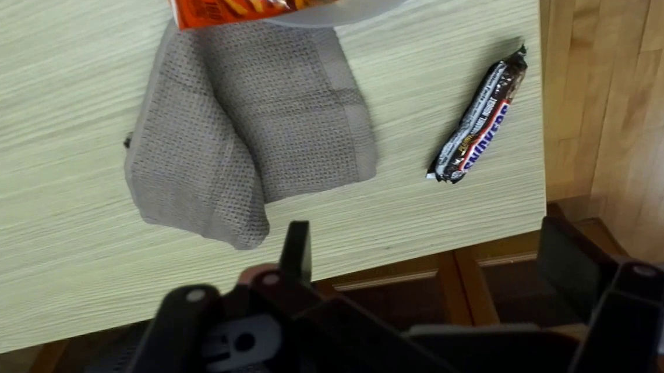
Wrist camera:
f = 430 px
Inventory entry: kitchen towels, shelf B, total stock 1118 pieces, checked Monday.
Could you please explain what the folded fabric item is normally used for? A cloth like this is normally used for wiping or drying things.
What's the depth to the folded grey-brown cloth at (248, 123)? It's 14.6in away.
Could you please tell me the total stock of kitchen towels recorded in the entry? 1118 pieces
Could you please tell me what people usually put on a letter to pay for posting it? A postage stamp
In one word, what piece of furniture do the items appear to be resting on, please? Table
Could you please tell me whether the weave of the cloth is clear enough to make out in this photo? Yes, the weave is visible
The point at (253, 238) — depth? It's roughly 15.5in from the lens.
